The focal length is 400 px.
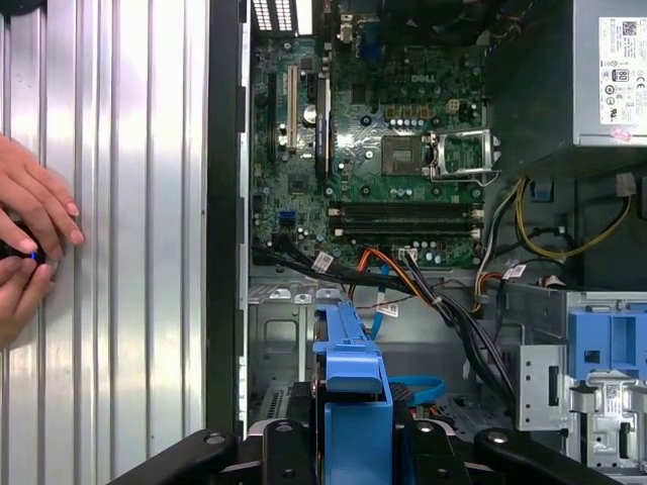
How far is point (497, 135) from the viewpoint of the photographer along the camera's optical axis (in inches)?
16.00

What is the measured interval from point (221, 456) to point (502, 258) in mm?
400

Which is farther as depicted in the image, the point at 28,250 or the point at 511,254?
the point at 511,254

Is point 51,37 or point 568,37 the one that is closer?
point 568,37

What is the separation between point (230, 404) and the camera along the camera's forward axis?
10.48 inches

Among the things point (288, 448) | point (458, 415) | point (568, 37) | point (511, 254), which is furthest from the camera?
point (511, 254)

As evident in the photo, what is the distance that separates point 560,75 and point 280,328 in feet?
1.13

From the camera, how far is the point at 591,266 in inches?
15.82

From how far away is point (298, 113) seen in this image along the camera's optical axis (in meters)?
0.42

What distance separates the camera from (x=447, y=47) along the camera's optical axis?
427 millimetres

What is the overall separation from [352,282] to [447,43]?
0.24 m

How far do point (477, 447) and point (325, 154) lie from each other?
0.28 m

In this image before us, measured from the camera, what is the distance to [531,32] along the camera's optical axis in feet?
1.13

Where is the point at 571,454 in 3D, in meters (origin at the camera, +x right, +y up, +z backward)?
(0.179, -0.148, -0.283)

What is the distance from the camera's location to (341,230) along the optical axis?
404mm

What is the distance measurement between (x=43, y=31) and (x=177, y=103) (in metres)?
0.17

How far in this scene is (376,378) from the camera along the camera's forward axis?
125 mm

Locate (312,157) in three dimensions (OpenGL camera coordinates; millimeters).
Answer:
(-9, 95, -424)

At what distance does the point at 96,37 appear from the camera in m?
0.44

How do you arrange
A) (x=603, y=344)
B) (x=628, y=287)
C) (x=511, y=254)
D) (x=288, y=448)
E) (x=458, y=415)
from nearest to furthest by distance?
(x=288, y=448), (x=603, y=344), (x=628, y=287), (x=458, y=415), (x=511, y=254)

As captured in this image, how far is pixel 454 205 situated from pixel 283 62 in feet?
0.78

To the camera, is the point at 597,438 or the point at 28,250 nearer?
the point at 597,438

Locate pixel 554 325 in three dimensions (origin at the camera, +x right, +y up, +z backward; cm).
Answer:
(17.4, -5.9, -29.6)
